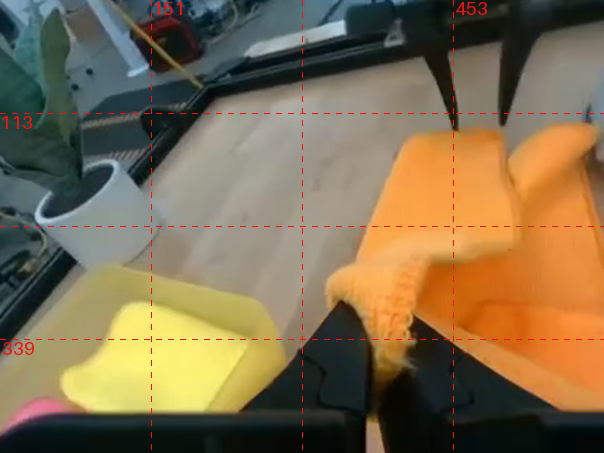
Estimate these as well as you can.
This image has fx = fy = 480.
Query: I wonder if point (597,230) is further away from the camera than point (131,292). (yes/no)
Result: No
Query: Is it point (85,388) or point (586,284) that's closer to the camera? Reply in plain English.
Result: Going with point (586,284).
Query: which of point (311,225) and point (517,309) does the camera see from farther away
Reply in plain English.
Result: It would be point (311,225).
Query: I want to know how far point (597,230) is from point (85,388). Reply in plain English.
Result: My estimate is 334 mm.
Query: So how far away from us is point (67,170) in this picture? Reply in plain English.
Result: About 461 mm from the camera.
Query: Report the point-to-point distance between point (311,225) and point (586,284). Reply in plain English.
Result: Roughly 217 mm.
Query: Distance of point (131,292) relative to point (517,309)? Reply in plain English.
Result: About 263 mm, straight-line.
